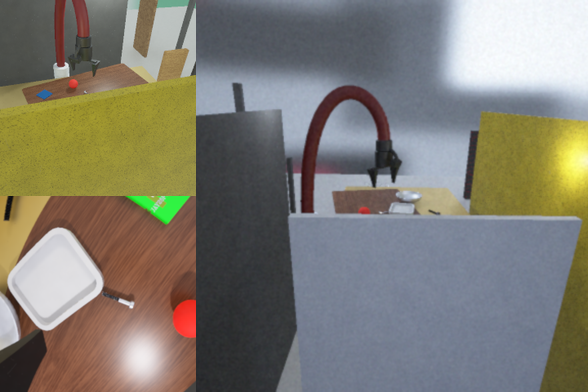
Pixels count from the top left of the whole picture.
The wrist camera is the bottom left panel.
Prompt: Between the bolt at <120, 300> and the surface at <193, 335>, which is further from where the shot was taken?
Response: the bolt at <120, 300>

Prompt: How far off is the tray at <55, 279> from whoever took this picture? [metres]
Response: 0.228 m

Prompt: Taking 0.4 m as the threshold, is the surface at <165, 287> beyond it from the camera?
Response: no

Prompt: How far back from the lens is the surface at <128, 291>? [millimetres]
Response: 218 mm

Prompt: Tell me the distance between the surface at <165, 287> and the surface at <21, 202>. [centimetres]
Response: 23.5 cm

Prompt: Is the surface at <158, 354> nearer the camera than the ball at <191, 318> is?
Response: no

